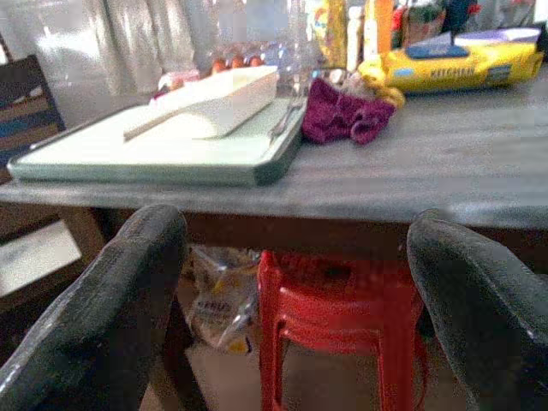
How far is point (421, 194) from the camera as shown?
1.009 ft

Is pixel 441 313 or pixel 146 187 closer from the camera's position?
pixel 441 313

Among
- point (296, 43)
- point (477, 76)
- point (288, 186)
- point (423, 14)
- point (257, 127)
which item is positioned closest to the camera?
point (288, 186)

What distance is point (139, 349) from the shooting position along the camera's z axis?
0.069 meters

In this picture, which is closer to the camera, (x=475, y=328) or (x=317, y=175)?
(x=475, y=328)

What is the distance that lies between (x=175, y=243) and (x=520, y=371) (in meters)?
0.077

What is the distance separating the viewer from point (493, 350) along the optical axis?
0.066m

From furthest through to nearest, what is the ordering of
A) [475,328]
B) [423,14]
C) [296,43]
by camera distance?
[296,43] > [423,14] > [475,328]

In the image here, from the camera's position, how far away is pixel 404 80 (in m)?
0.542

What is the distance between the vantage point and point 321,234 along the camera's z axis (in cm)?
33.5

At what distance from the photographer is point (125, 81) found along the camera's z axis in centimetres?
106.5

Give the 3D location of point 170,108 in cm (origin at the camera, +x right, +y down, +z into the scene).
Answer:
(-12.1, -11.3, 38.9)

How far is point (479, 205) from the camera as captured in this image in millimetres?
283

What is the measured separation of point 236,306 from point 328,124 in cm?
70.6

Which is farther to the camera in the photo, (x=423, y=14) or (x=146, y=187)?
(x=423, y=14)

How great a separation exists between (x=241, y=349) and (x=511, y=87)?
3.129 feet

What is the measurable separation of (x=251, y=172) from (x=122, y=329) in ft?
0.971

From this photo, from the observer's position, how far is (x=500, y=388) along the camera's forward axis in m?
0.064

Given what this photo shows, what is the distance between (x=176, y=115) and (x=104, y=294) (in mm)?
362

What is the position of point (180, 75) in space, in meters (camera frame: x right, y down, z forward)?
(-0.203, -0.276, 0.715)

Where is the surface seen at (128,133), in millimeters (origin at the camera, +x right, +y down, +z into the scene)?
(-142, -72, 329)

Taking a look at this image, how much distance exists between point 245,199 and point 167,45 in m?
0.821

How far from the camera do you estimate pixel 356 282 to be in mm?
593
